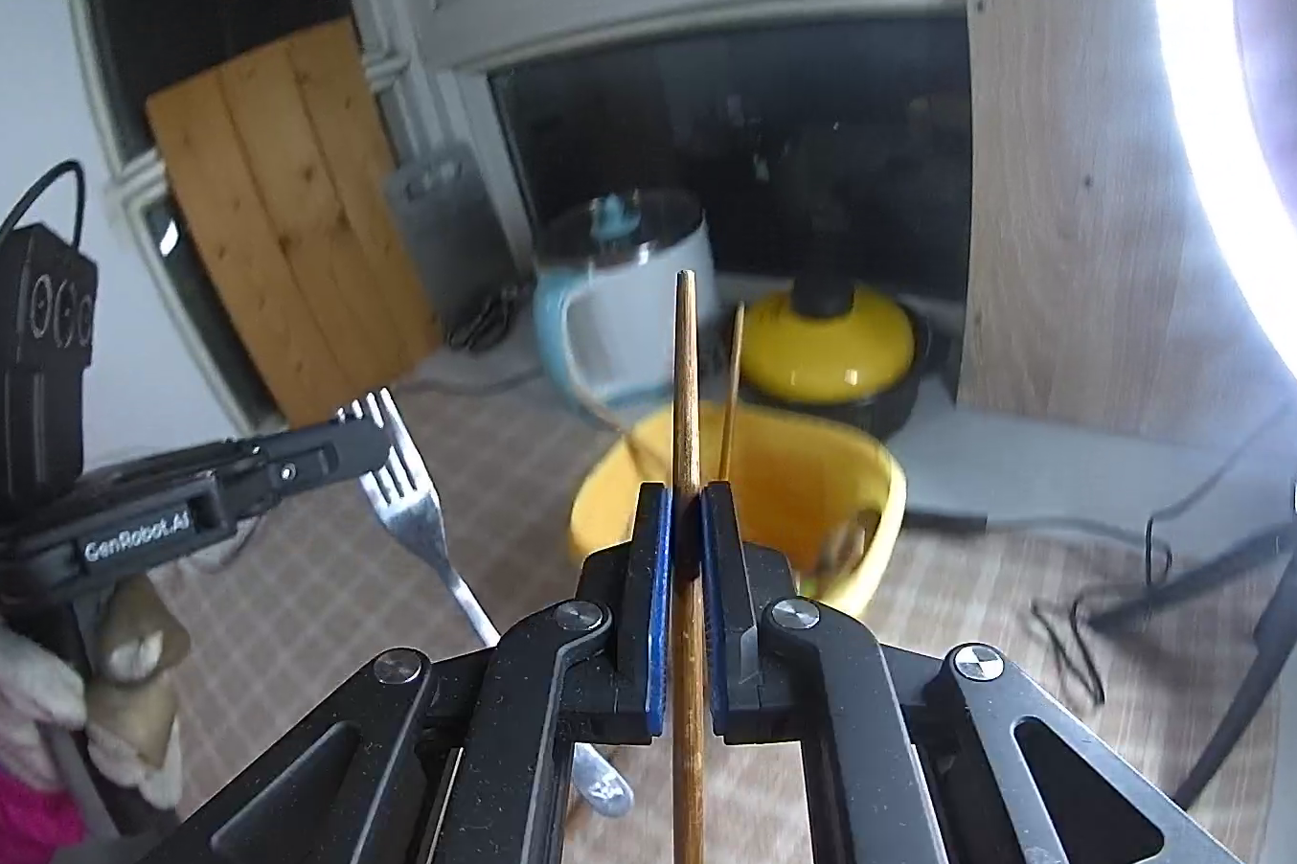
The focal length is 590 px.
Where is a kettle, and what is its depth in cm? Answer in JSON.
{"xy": [608, 261], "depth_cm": 48.6}
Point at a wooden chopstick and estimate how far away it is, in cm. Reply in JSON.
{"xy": [688, 426], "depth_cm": 13.4}
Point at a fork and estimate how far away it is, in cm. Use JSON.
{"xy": [400, 490], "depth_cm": 18.5}
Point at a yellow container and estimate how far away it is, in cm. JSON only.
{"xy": [805, 478], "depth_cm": 30.1}
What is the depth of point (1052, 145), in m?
0.338
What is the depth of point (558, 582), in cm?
39.7
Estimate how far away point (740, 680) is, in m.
0.070
